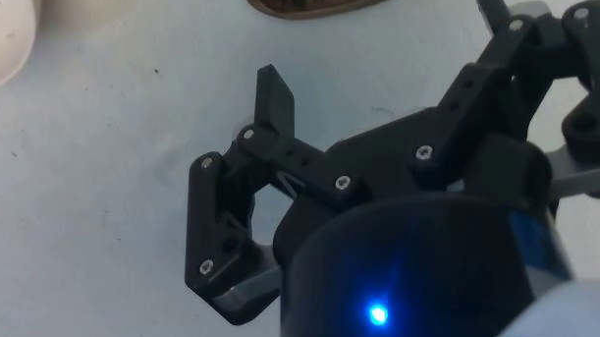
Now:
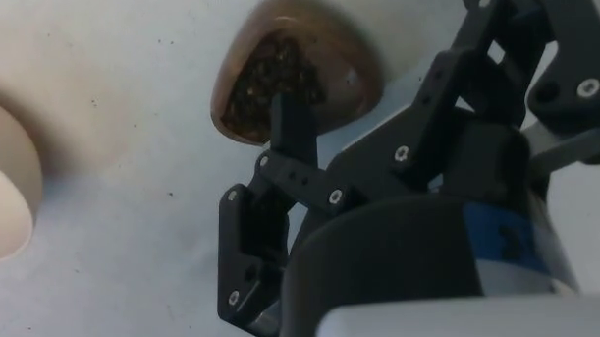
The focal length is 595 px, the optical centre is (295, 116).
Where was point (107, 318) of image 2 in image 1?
[29, 221]
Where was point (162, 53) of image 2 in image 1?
out of view
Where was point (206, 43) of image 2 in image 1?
out of view
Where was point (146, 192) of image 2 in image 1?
[132, 65]
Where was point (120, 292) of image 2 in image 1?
[57, 188]
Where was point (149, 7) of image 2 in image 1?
out of view
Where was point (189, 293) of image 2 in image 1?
[134, 197]
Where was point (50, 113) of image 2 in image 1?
out of view
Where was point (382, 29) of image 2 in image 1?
out of view
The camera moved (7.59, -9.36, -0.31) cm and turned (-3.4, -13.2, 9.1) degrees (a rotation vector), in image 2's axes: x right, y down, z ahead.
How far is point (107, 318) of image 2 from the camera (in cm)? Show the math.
In image 1: (29, 221)
Lens distortion: small
With the camera's turn undone = (29, 221) rotated by (3.4, 13.2, -9.1) degrees = (197, 206)
Parallax in y = 206 − 318 = -112 px
Pixels from centre = 206 − 116 = 90 px
Depth = (focal length × move down − pixels from centre × move ahead) ÷ parallax = (595 × (-9.36) − 90 × (-0.31)) ÷ (-112) = (-5569.2 − (-27.9)) ÷ (-112) = -5541.3 ÷ (-112) = 49.5 cm
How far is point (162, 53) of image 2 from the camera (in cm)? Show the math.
In image 1: out of view, so can't triangulate
Estimated depth ≈ 31.1 cm
